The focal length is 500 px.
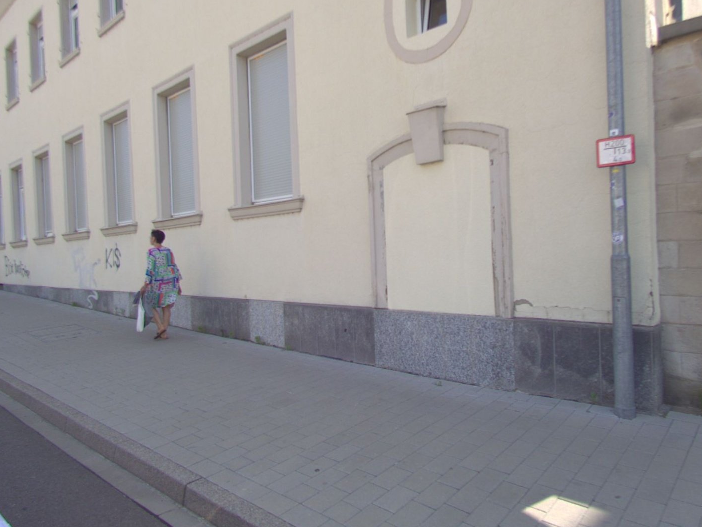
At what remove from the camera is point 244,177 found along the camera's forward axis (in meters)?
7.27

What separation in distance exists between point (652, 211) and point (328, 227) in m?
3.43

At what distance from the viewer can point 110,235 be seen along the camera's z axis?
10363 millimetres

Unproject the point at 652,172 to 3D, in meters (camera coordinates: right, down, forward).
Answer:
(2.23, -0.65, 3.59)

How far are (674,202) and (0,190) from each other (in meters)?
19.4

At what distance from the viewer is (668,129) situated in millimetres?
3651

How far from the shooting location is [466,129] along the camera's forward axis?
4.60m

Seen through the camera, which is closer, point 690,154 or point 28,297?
point 690,154

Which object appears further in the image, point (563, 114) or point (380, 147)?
point (380, 147)

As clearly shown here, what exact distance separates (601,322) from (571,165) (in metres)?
1.23

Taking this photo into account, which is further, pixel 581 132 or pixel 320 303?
pixel 320 303

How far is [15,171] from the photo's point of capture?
15.6 m

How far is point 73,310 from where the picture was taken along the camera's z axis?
11305 mm

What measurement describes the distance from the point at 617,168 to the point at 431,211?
178 cm

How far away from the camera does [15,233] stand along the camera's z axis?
15.6 metres

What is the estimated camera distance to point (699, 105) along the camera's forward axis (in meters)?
3.50

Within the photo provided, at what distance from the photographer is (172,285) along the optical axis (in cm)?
746

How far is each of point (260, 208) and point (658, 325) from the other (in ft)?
15.9

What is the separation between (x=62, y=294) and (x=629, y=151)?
13.0 m

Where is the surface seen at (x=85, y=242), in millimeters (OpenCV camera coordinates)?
(-6022, -476, 11460)

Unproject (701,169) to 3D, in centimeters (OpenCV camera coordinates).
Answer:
(255, -66, 353)

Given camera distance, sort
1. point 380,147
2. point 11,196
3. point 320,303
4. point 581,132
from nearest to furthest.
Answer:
point 581,132 → point 380,147 → point 320,303 → point 11,196

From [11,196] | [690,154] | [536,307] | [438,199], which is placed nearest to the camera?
[690,154]
